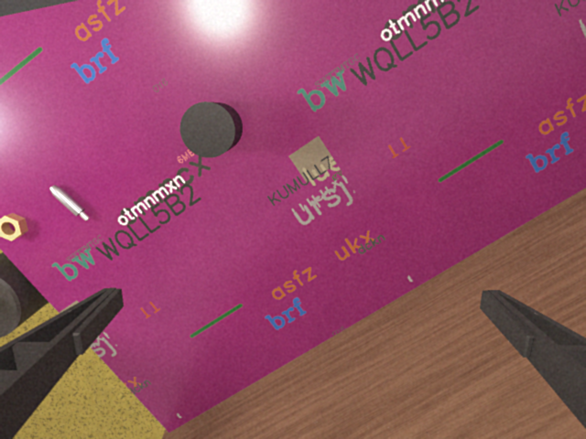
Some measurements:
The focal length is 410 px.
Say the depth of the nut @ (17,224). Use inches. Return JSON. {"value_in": 18}
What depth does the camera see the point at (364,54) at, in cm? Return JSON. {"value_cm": 42}
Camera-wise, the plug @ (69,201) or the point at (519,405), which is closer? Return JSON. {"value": "point at (519,405)"}
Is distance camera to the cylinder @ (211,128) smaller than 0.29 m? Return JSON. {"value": false}
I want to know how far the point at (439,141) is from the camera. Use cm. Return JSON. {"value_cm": 45}
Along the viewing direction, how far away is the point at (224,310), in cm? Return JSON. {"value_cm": 50}
